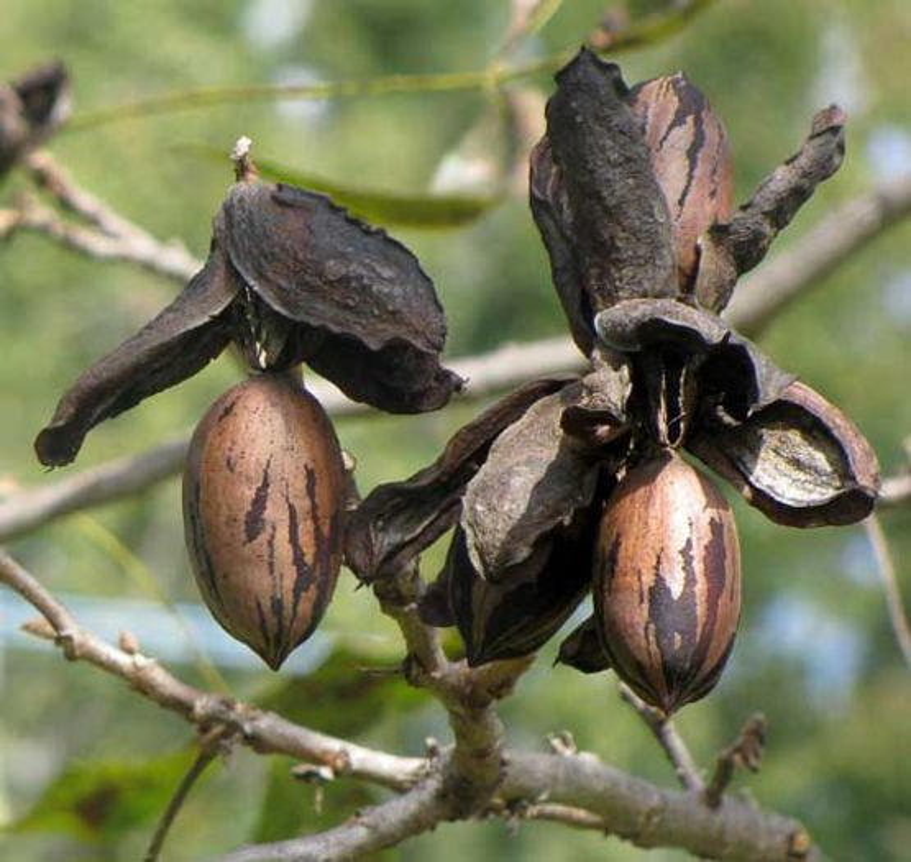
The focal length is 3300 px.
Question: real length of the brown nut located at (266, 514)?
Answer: 3.7 cm.

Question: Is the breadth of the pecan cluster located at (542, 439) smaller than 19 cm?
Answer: Yes.

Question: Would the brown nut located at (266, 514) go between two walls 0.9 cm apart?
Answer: No.

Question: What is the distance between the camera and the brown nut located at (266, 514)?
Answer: 41.0 cm.

